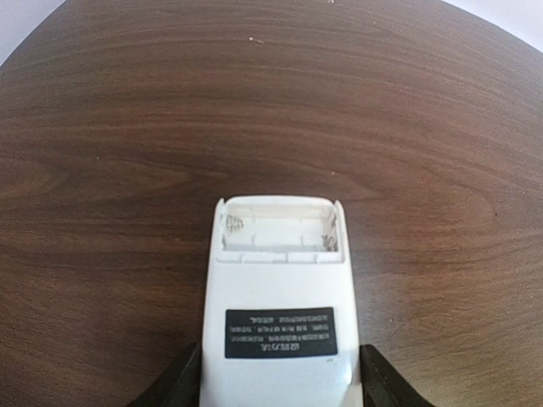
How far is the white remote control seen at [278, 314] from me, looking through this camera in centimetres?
about 9.3 cm

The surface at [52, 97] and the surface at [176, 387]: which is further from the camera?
the surface at [52, 97]

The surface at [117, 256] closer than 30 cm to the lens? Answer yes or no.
yes

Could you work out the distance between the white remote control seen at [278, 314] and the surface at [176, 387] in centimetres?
about 4.2 cm

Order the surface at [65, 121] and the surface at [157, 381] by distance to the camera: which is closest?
the surface at [157, 381]

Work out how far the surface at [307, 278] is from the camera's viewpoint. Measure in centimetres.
about 10.0 cm

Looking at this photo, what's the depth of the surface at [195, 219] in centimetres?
about 12.8 cm

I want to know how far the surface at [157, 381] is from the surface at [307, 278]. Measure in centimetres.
about 6.1 cm

